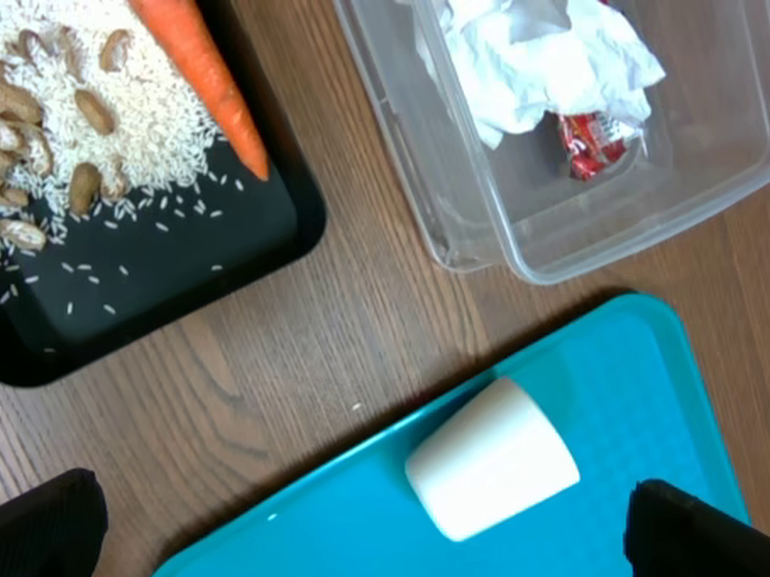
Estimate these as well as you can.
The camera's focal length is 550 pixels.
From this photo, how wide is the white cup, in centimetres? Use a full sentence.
The true width of the white cup is 8.8 centimetres.

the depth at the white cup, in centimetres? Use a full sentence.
In this image, the depth of the white cup is roughly 32.1 centimetres.

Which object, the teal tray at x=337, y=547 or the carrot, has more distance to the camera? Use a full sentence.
When the teal tray at x=337, y=547 and the carrot are compared by camera distance, the farther is the teal tray.

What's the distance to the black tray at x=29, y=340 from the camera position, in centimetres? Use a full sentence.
The distance from the camera to the black tray at x=29, y=340 comes out to 29.9 centimetres.

